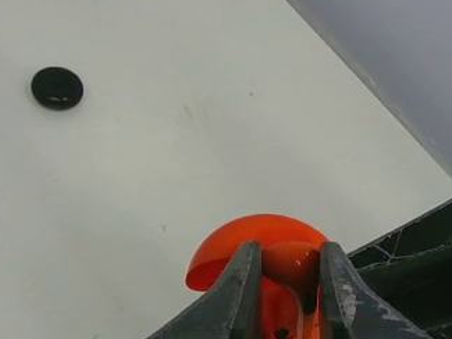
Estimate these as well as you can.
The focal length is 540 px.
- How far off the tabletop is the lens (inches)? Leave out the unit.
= 18.4
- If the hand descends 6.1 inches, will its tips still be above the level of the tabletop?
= yes
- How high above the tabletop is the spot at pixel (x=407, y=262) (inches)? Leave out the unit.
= 12.9
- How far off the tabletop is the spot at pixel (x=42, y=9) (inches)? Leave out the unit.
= 0.0
